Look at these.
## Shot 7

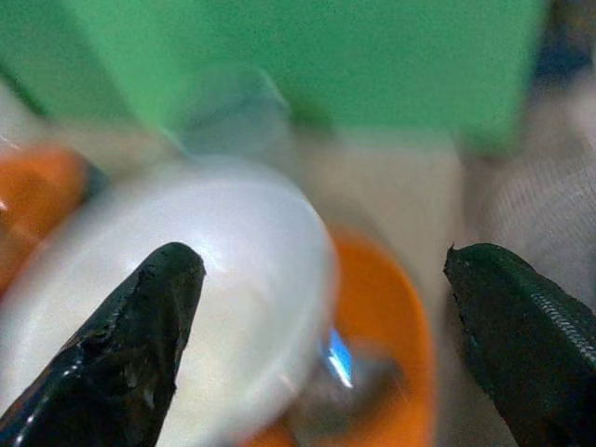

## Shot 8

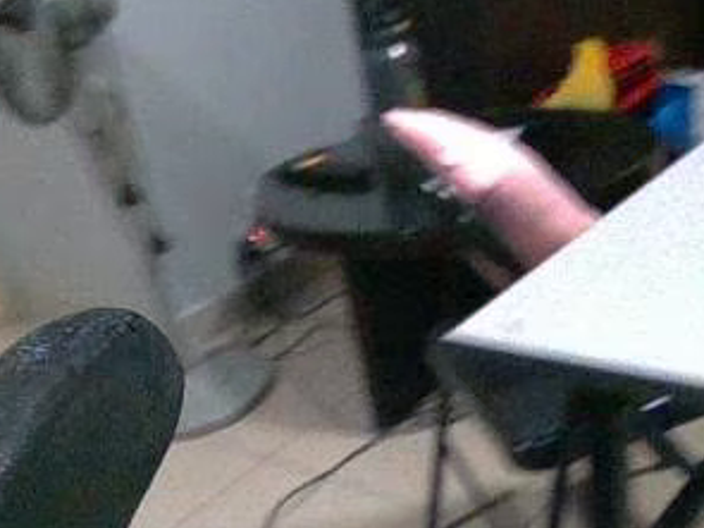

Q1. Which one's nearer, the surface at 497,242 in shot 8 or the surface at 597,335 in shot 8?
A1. The surface at 597,335 in shot 8

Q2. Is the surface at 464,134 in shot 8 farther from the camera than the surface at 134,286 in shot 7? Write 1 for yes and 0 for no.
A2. 1

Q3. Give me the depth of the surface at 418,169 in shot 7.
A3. 33 cm

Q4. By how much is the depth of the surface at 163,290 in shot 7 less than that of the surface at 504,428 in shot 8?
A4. 92 cm

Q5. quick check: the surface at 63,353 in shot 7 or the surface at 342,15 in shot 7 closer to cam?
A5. The surface at 63,353 in shot 7

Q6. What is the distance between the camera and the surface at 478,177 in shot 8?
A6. 97 cm

